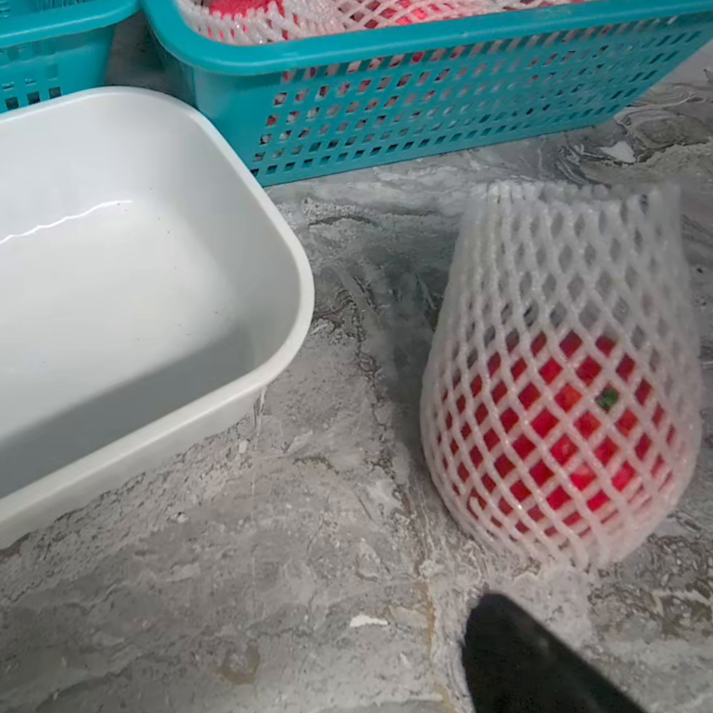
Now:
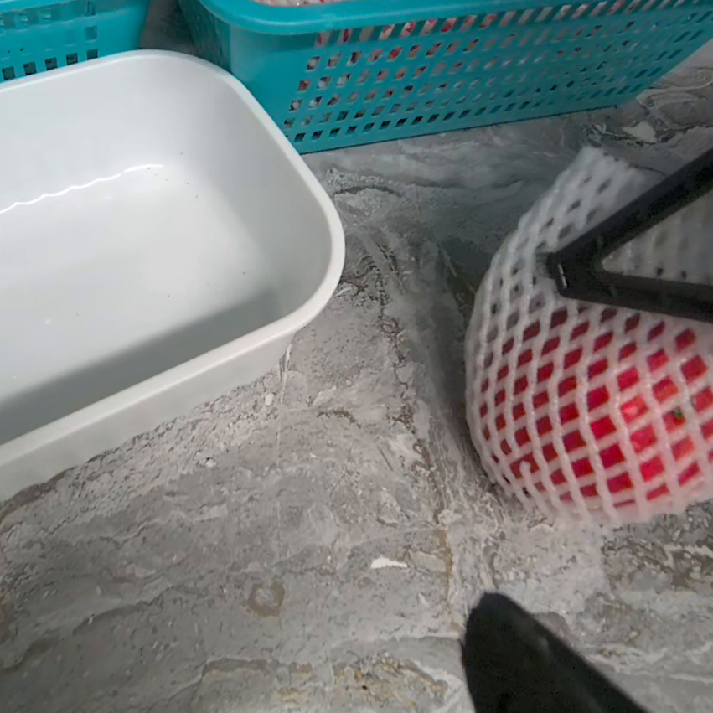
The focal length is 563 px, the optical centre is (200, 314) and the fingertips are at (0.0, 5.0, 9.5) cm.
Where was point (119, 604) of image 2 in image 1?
[85, 676]
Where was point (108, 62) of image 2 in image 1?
[70, 100]
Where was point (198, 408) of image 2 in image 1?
[170, 459]
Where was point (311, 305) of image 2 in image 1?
[286, 345]
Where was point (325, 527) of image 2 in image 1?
[302, 584]
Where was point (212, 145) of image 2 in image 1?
[181, 180]
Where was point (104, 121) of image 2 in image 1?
[69, 159]
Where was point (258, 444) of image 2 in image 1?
[232, 495]
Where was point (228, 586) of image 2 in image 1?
[200, 653]
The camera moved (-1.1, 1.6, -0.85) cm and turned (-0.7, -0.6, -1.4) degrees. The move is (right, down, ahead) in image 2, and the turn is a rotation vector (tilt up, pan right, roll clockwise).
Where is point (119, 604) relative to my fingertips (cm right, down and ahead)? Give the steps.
Match in image 1: (85, 676)
Lens distortion: small
Corrected for the turn = (85, 676) rotated by (0.7, 0.6, 1.4) degrees = (83, 663)
Disparity in y = 663 - 604 = 59 px
Pixels from centre = 663 - 314 = 349 px
Depth = (focal length * move down - pixels from centre * move ahead) / disparity = (563 * 1.6 - 349 * (-0.85)) / 59 = (900.8 - (-296.65)) / 59 = 1197.45 / 59 = 20.3 cm
Right of the camera: about -2.9 cm
Down from the camera: about 9.8 cm
Offset = (right, down, depth) - fingertips = (-2.9, 9.8, 20.3) - (0.0, 5.0, 9.5) = (-2.9, 4.8, 10.8) cm
Between the fingers? no
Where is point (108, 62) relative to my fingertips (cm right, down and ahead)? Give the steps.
Match in image 1: (70, 100)
Lens distortion: small, but non-square pixels can throw off triangulation
Depth by eye: about 27.3 cm
Right of the camera: about -4.5 cm
Down from the camera: about -11.4 cm
Offset = (right, down, depth) - fingertips = (-4.5, -11.4, 27.3) - (0.0, 5.0, 9.5) = (-4.5, -16.4, 17.8) cm
Between the fingers? no
